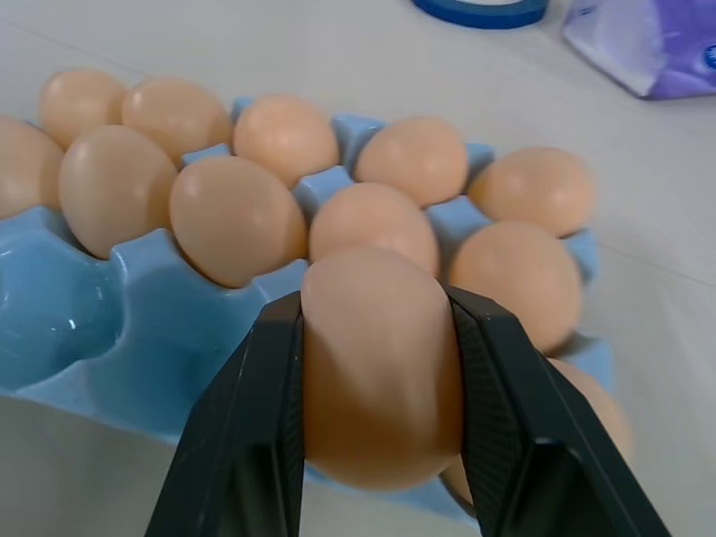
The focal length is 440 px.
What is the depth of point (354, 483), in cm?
7.7
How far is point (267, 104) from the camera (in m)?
0.164
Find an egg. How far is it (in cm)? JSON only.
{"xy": [237, 218], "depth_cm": 12.8}
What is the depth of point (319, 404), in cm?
7.4
